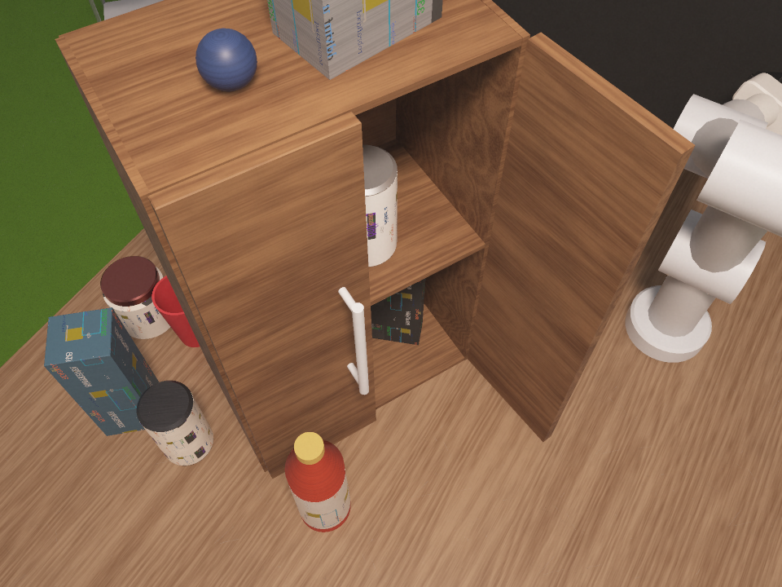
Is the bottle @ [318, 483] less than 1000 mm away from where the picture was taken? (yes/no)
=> yes
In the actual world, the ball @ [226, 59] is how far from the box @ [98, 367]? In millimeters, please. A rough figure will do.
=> 446 mm
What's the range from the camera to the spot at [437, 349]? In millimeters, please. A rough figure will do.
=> 999 mm
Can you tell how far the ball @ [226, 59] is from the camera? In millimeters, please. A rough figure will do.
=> 483 mm
